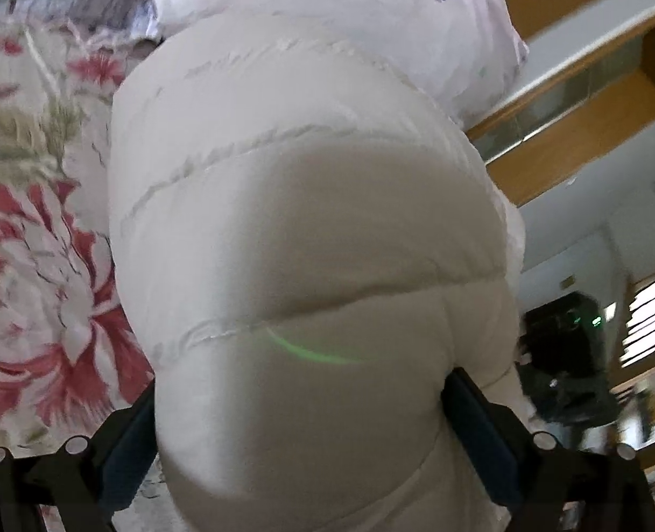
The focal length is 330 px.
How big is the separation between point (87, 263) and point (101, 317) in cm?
2.6

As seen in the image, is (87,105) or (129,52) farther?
(129,52)

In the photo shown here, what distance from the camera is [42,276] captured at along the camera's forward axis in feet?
0.332

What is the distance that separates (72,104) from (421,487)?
0.821 feet

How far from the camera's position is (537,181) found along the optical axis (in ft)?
3.645

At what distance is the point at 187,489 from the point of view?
68 millimetres

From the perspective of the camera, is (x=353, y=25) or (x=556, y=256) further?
(x=556, y=256)

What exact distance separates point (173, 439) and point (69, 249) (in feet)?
0.332

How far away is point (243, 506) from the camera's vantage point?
0.064m

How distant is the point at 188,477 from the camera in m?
0.068

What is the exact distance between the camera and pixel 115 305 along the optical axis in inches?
4.90

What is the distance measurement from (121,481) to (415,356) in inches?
3.46

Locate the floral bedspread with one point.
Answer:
[1, 254]

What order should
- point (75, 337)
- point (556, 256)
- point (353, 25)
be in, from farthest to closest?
point (556, 256)
point (353, 25)
point (75, 337)

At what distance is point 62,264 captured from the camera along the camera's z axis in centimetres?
11.1

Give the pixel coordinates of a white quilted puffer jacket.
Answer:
(303, 233)

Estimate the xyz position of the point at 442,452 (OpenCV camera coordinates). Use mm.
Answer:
(37, 59, 89)

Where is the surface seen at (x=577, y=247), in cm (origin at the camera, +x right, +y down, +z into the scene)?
(231.0, -19.3, 240.5)

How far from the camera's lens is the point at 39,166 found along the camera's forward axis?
0.112 meters
